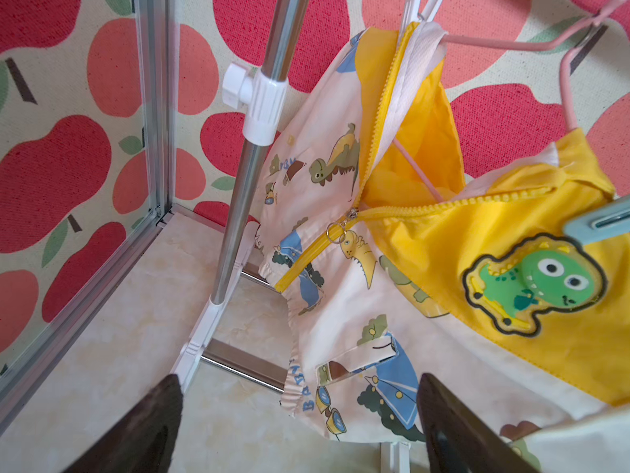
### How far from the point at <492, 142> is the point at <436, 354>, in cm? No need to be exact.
About 33 cm, straight-line.

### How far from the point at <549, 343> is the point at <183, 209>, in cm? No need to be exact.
About 62 cm, straight-line.

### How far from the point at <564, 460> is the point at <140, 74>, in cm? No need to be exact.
About 56 cm, straight-line.

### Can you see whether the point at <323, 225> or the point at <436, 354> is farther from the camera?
The point at <323, 225> is the farther one.

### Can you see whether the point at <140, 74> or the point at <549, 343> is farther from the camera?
That would be the point at <140, 74>.

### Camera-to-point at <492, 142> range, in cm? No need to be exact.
Roughly 40 cm.

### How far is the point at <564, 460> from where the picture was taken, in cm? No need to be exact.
The camera is 15 cm from the point at <564, 460>.

